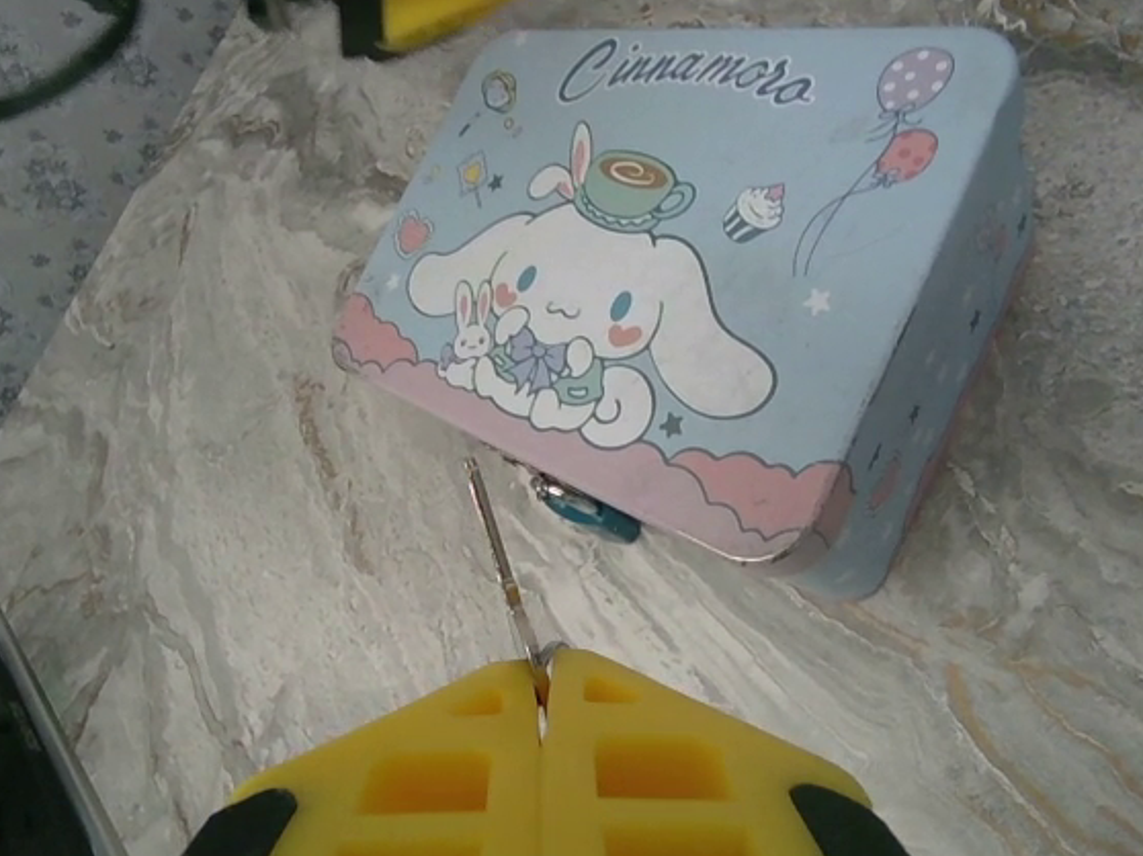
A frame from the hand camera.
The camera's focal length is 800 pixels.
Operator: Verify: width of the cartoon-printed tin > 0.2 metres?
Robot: no
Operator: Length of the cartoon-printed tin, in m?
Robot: 0.178
